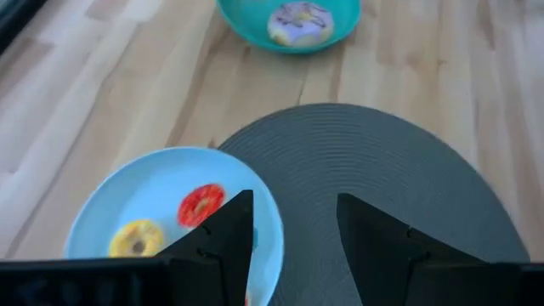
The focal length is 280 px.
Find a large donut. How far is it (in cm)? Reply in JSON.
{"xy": [138, 239], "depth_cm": 23.6}
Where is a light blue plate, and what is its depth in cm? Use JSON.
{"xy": [142, 191], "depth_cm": 26.7}
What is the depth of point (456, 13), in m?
0.423
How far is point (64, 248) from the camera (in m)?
0.249
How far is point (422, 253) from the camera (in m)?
0.062
